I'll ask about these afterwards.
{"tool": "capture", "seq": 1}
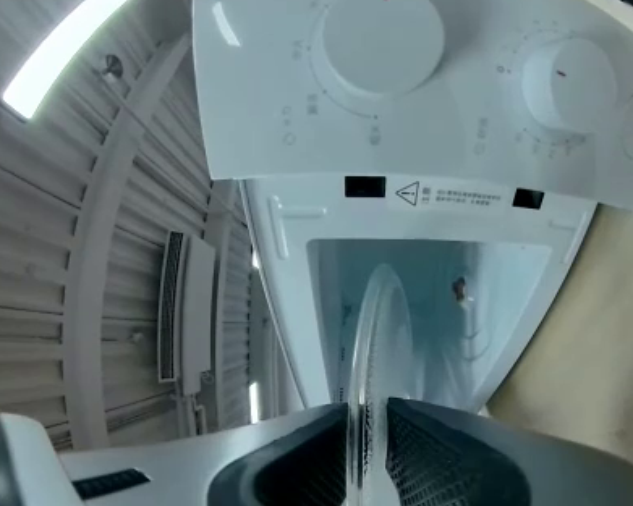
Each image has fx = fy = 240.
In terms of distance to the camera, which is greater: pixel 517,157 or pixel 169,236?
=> pixel 169,236
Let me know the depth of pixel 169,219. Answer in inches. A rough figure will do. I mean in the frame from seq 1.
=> 105 inches
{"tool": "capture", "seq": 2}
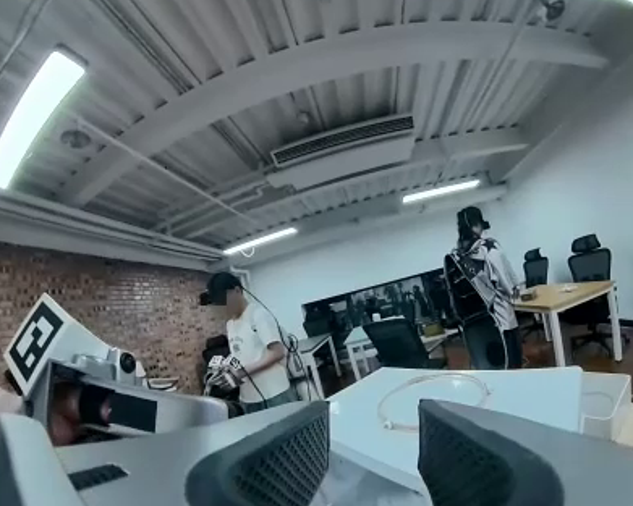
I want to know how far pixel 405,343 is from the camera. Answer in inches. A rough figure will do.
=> 71 inches
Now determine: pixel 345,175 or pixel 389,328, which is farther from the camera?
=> pixel 345,175
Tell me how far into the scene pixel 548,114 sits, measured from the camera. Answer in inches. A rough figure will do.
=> 76 inches
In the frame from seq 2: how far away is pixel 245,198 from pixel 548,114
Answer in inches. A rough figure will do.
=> 151 inches
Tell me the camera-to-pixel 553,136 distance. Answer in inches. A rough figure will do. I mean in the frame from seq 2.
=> 78 inches
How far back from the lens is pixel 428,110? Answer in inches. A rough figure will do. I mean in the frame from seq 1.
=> 3 inches
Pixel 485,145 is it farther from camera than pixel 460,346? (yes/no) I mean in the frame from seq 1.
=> no
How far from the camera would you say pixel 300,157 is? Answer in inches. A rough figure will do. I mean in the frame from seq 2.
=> 96 inches
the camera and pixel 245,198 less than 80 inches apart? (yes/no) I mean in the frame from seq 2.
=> no
